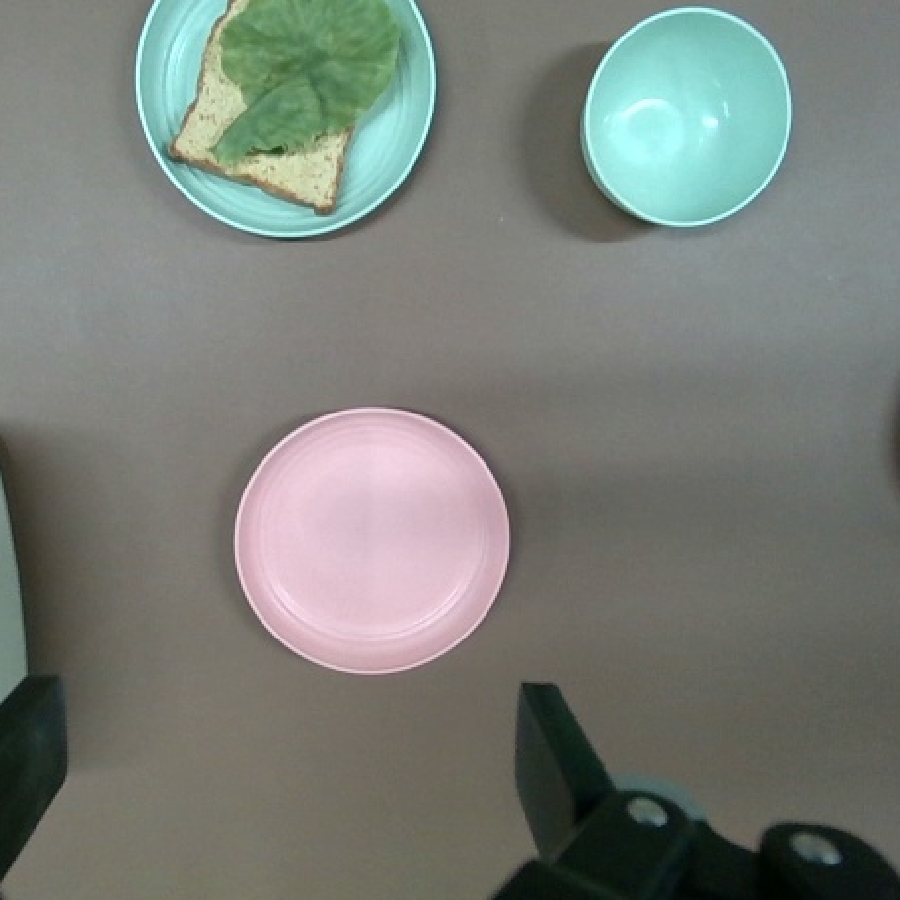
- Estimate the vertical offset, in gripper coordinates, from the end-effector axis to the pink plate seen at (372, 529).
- down: 45 mm
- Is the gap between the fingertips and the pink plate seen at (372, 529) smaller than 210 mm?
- no
